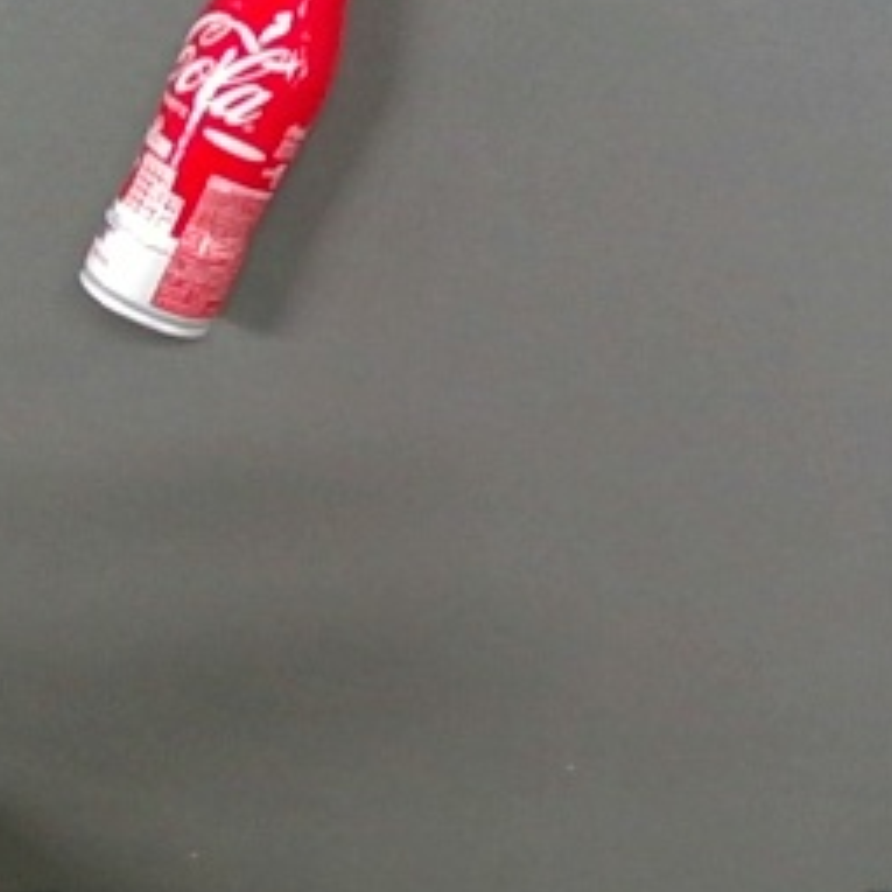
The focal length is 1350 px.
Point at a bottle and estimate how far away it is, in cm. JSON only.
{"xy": [253, 71], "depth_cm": 47.0}
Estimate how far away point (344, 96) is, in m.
0.519
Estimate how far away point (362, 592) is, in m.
0.577
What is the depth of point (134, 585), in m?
0.579
